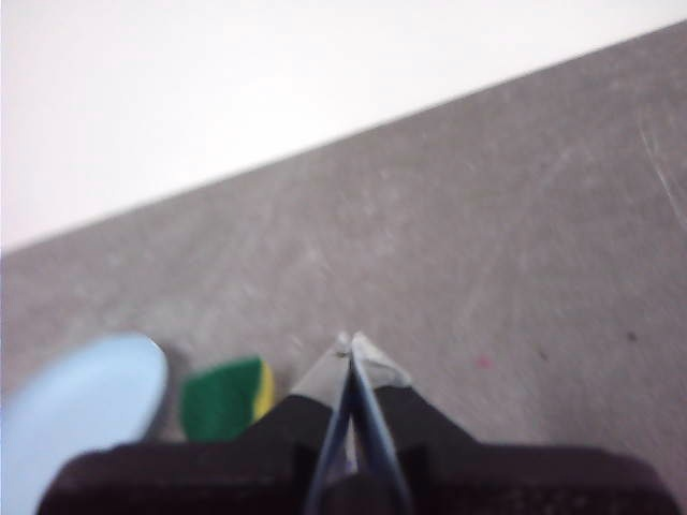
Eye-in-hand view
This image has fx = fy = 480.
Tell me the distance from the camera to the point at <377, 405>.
about 3.6 in
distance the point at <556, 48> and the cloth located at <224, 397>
about 25.7 in
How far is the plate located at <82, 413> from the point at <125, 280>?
about 9.9 in
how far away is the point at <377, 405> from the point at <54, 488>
about 2.1 in
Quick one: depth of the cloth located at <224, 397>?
about 13.2 in
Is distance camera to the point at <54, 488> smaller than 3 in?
yes
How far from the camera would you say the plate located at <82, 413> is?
about 16.9 in
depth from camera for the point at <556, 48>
about 27.3 in
